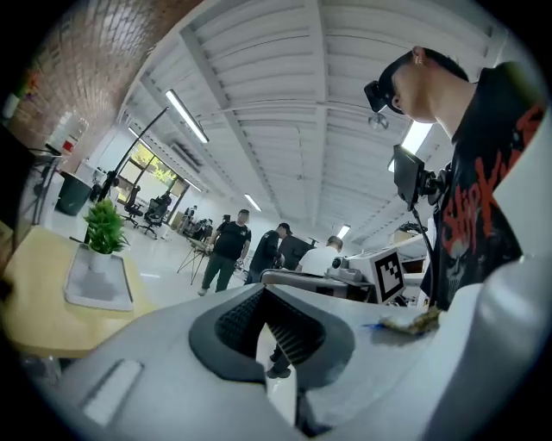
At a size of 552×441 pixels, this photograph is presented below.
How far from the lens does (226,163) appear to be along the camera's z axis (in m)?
3.410

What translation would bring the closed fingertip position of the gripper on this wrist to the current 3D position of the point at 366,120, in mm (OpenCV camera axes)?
(1077, -1276, 1065)

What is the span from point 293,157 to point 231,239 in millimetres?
1887

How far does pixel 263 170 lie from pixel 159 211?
11.057ft

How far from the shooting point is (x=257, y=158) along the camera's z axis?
272.7 cm

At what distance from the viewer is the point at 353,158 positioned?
180.7 cm

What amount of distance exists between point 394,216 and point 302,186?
237.8cm

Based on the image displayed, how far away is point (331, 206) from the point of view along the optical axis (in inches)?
131.27

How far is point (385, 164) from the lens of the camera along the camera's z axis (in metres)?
1.596

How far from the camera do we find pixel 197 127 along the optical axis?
177.4 cm

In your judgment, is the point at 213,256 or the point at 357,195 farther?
the point at 357,195

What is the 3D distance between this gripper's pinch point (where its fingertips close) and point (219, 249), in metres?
2.309

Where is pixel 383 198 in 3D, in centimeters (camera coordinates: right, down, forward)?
(217.7, -43.8, 222.9)

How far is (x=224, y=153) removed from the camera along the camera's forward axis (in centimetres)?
298.3

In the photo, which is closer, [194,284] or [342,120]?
[342,120]

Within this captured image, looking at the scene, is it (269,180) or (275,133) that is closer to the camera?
(275,133)

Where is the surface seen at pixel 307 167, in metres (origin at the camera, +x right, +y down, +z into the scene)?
(0.594, -1.035, 2.434)

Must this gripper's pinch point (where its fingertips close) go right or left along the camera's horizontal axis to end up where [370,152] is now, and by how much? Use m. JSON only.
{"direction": "right", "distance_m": 1.365}

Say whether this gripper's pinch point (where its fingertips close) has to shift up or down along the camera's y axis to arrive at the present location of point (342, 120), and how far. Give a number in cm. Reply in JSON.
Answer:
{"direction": "up", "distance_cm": 133.5}

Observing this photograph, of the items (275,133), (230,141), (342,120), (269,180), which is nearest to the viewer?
(342,120)

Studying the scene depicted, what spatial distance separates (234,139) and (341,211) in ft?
10.146

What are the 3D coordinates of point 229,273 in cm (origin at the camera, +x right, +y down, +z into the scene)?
(-87.0, 98.8, 221.3)

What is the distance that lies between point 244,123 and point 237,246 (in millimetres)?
2175

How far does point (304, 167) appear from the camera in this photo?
2461mm

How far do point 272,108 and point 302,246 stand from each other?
253.2 cm

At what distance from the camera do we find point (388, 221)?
2780 millimetres

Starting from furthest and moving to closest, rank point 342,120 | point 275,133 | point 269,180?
point 269,180
point 275,133
point 342,120
